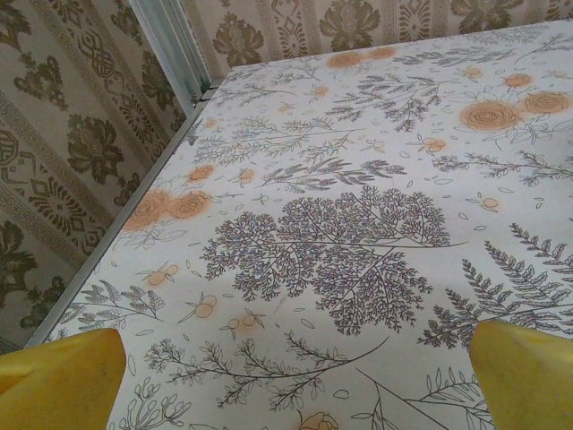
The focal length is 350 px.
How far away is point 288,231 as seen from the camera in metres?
0.231

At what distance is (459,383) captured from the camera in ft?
0.485

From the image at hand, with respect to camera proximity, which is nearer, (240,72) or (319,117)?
(319,117)

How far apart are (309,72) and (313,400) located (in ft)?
1.096

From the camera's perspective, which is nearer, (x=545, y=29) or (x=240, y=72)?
(x=545, y=29)

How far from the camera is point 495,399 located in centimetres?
8.4

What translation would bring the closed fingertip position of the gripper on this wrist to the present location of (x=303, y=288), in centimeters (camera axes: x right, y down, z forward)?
(0.6, 0.7, 10.4)

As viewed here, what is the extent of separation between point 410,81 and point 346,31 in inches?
5.01

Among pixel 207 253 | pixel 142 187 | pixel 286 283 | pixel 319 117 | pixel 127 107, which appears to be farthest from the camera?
pixel 127 107

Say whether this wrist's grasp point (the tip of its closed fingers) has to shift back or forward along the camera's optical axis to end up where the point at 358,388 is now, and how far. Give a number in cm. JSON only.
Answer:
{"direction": "forward", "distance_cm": 6.2}

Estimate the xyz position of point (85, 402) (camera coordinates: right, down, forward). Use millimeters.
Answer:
(-47, 43, 79)

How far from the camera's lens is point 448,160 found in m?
0.241

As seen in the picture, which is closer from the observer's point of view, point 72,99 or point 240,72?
point 72,99

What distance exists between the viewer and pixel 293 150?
0.955 ft

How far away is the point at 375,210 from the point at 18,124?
0.944 ft

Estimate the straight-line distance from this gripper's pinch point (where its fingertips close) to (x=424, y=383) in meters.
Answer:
0.090

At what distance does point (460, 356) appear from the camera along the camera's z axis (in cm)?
15.5

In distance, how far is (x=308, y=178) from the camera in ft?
0.862

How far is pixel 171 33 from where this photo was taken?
1.401 ft

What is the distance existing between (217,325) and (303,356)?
54mm

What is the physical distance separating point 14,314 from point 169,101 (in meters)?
0.298

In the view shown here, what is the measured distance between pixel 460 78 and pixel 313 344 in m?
0.268

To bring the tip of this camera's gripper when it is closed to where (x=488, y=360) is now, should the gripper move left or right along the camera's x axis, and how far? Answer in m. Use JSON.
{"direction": "right", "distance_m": 0.048}

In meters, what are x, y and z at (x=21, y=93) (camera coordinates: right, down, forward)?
(-0.217, -0.099, 0.280)

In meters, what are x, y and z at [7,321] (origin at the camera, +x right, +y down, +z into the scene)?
(-0.220, 0.082, 0.270)

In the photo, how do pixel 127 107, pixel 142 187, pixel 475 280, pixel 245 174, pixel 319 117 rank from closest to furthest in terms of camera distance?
1. pixel 475 280
2. pixel 245 174
3. pixel 319 117
4. pixel 142 187
5. pixel 127 107

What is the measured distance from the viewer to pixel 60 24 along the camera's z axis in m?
0.312
